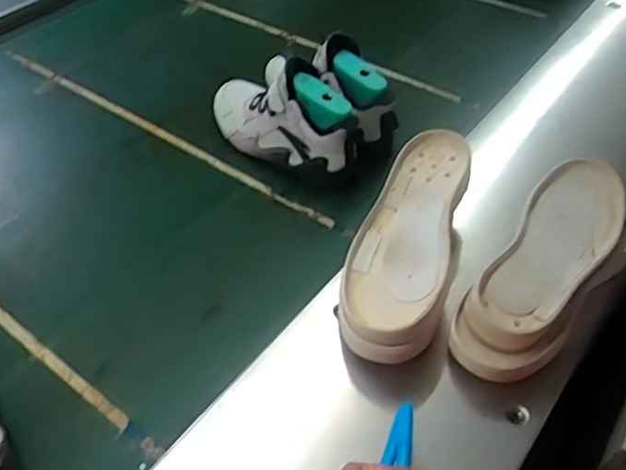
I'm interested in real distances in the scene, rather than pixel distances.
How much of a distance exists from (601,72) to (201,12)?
646 millimetres

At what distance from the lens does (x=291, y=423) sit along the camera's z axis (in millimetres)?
504

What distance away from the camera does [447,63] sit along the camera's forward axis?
3.638 feet

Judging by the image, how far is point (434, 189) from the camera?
23.96 inches

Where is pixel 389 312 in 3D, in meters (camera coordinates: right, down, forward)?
(0.066, 0.067, 0.519)

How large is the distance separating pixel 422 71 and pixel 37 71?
0.679m

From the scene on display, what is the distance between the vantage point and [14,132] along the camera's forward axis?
81.4 centimetres

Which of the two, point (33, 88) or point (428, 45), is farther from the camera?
point (428, 45)

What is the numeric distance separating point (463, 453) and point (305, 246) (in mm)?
273

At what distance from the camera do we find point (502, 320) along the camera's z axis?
515 mm

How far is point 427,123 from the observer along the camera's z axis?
90.3cm

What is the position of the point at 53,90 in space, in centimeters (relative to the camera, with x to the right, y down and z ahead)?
(-38.2, -21.2, 88.1)

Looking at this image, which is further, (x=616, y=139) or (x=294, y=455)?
(x=616, y=139)

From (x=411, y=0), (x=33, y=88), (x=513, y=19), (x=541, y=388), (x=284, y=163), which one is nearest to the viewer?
(x=541, y=388)

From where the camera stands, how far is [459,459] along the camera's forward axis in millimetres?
549

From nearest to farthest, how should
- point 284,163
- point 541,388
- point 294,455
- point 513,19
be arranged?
point 294,455 < point 541,388 < point 284,163 < point 513,19

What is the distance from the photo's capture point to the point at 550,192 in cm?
59.9

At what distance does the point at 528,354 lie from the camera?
52.1cm

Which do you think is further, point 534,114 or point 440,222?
point 534,114

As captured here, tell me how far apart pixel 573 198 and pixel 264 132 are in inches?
14.15

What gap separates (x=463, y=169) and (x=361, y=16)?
26.31 inches

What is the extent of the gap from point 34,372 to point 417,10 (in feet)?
2.866

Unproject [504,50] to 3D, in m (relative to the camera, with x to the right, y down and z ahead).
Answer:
(0.326, -0.313, 1.021)
